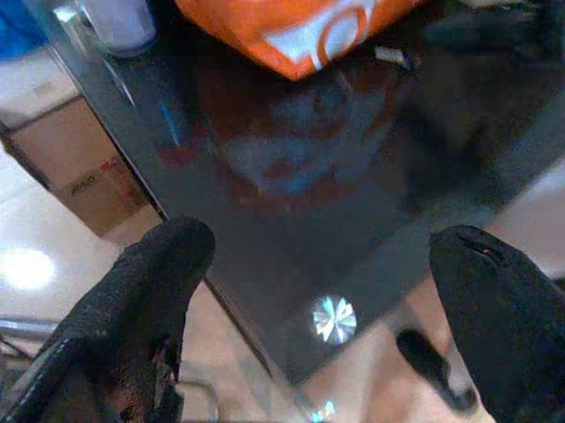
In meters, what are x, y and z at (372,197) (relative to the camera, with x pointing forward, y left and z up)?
(0.287, -0.069, 0.013)

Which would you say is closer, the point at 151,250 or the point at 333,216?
the point at 151,250

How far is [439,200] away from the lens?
28.4cm

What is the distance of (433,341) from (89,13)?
0.815 m

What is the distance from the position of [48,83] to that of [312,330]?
955 mm

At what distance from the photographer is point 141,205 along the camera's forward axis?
3.044 ft

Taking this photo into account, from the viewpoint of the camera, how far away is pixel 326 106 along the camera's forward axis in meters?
0.339

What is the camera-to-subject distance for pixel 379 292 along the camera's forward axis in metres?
0.248

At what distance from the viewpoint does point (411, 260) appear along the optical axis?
26.0cm

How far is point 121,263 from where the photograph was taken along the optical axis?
7.1 cm

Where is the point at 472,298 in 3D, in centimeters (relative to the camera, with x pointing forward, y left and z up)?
(7.9, -4.1, -1.9)

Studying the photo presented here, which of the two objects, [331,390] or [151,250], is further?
[331,390]

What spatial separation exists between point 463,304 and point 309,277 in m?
0.175

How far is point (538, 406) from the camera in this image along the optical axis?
0.060 meters

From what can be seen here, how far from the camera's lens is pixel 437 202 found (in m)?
0.284

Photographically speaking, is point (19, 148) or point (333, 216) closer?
point (333, 216)

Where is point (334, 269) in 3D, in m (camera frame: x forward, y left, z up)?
(0.257, -0.034, -0.040)

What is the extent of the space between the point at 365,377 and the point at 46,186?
2.502 ft

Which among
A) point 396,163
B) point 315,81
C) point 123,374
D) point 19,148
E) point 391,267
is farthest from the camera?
point 19,148

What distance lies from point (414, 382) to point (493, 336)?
2.540 ft

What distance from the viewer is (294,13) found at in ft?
0.953

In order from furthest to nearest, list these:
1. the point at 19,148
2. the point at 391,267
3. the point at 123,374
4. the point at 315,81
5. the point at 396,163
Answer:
the point at 19,148
the point at 315,81
the point at 396,163
the point at 391,267
the point at 123,374

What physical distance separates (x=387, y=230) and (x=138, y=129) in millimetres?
242
